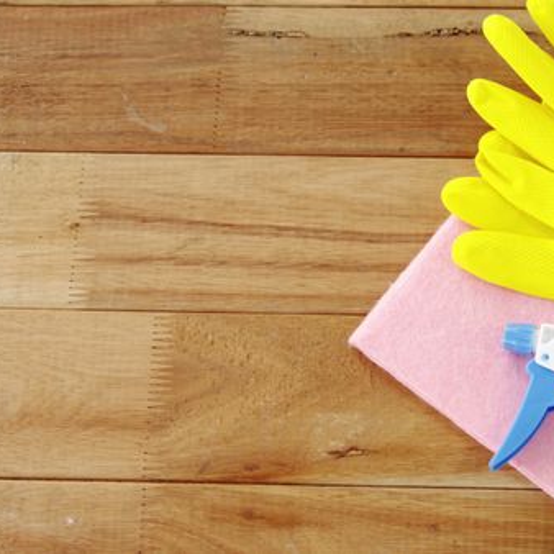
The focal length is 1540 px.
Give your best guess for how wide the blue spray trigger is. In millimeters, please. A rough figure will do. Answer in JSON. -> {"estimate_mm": 13}
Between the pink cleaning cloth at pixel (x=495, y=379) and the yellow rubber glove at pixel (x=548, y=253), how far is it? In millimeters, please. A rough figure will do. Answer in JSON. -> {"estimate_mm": 67}
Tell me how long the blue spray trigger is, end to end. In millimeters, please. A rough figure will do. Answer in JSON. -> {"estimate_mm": 54}
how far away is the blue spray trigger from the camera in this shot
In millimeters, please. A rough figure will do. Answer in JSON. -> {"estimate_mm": 735}
